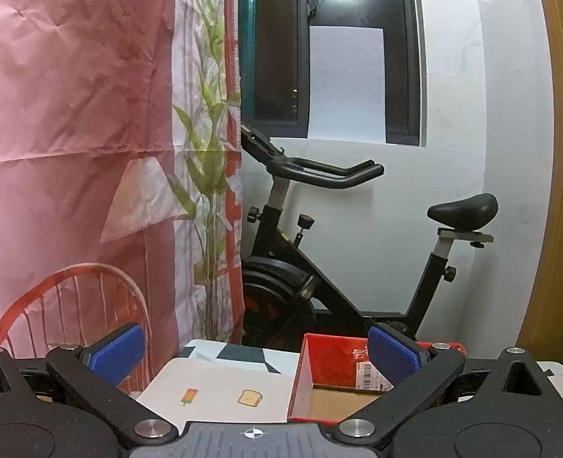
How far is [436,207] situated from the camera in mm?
1042

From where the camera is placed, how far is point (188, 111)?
666 millimetres

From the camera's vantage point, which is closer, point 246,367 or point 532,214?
point 246,367

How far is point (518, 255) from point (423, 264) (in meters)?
0.48

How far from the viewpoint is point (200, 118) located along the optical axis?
0.74 m

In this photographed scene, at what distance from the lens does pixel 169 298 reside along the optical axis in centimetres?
67.2

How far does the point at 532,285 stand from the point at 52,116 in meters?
1.11

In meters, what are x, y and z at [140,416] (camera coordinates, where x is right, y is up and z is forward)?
(-0.028, -0.038, 0.059)

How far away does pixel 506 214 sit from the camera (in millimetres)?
1010

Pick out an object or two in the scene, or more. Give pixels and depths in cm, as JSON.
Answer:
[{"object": "pink printed sheet", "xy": [29, 116], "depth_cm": 28.7}, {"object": "painted red chair", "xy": [76, 302], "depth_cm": 39.1}, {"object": "white patterned table", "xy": [215, 377], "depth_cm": 65.6}]

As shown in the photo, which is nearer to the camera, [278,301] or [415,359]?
[415,359]

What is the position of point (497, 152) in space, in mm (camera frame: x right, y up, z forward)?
(813, 291, 1094)

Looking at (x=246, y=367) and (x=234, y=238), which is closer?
(x=246, y=367)

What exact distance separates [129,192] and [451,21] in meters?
1.38

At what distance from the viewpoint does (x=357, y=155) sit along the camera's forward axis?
1.32 m

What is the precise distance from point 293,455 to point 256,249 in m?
1.13

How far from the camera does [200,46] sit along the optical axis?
68.6 centimetres

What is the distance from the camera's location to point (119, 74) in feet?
1.44
